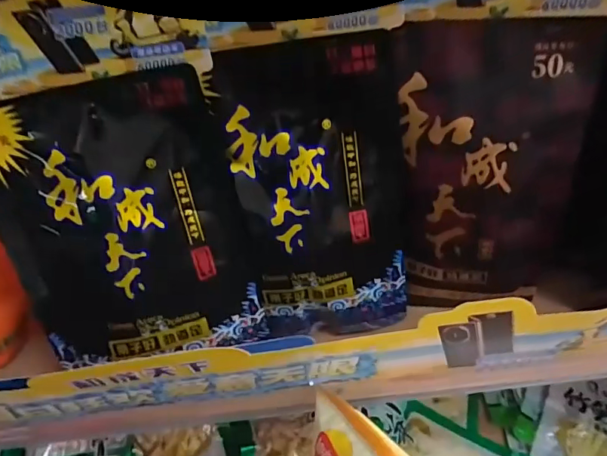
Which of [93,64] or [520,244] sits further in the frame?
[520,244]

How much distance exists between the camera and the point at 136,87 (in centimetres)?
28.0

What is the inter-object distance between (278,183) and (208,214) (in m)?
0.05

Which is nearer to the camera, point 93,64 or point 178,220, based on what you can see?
point 93,64

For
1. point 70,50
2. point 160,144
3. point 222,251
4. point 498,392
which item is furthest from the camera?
point 498,392

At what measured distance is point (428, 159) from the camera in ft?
1.00

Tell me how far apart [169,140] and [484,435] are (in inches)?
22.83

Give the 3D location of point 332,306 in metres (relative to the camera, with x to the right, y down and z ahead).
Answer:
(0.021, 0.056, 0.344)

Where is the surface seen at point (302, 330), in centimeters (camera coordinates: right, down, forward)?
(0.0, 7.6, 35.8)

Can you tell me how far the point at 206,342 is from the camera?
334 millimetres

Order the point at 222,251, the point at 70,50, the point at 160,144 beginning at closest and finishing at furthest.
the point at 70,50 → the point at 160,144 → the point at 222,251

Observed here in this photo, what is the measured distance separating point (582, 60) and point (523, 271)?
15.2 centimetres

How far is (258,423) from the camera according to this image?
0.67m

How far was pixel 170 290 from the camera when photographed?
0.32m

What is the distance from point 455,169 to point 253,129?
0.429 ft

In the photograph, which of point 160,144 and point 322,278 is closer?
point 160,144

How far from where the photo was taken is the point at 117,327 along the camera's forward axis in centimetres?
32.0

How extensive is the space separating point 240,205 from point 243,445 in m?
0.45

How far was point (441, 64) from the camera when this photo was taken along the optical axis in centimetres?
27.4

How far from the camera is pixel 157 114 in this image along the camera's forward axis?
0.29 m

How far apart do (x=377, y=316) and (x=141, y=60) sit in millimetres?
233

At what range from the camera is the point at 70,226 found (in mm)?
300

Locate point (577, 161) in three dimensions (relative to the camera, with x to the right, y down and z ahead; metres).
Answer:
(0.169, -0.041, 0.290)
